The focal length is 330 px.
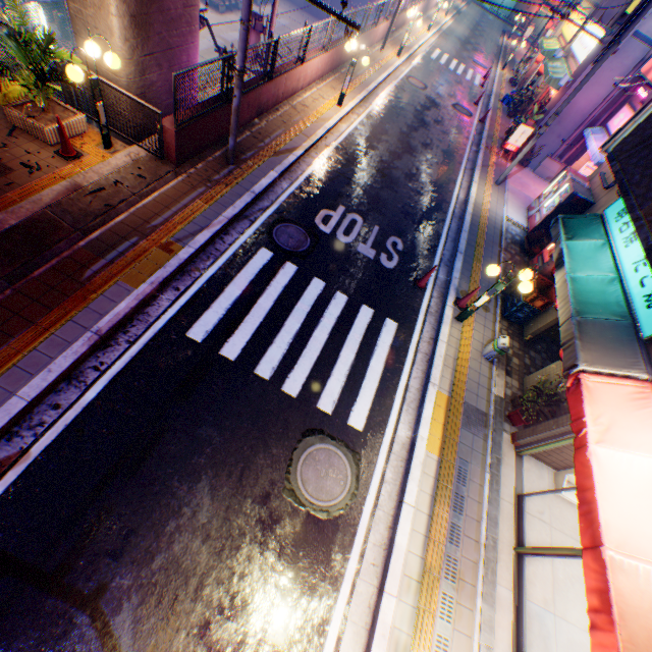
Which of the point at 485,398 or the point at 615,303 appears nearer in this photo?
the point at 615,303

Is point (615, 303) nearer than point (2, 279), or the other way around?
point (2, 279)

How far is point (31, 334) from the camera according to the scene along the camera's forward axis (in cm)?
542

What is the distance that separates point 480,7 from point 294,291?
64.4 meters

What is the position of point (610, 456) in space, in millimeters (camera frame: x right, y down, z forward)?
(3835, 1763, 4391)

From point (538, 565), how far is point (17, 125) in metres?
14.2

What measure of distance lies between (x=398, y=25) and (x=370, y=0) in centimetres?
422

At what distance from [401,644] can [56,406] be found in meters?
6.45

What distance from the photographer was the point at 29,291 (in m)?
5.77

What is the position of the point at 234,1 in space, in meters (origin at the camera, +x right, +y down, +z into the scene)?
(-8.74, -31.09, 31.23)

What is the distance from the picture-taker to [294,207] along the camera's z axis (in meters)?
9.77

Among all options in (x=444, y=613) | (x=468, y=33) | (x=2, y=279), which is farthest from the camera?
(x=468, y=33)

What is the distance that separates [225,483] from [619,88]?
2122 cm

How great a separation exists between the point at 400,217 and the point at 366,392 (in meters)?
6.93

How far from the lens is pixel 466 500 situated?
6.42m

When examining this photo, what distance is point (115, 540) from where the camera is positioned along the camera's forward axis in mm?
4598

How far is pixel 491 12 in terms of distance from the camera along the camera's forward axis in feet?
156

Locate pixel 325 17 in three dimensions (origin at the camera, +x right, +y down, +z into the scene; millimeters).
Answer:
(-60, -36247, 38344)

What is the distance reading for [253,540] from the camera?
5.12m

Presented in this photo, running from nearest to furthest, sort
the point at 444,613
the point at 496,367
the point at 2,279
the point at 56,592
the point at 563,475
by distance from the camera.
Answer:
the point at 56,592
the point at 444,613
the point at 2,279
the point at 563,475
the point at 496,367

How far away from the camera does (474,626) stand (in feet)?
17.5

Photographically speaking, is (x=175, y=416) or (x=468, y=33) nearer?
(x=175, y=416)

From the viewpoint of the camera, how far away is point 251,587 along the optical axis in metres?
4.82
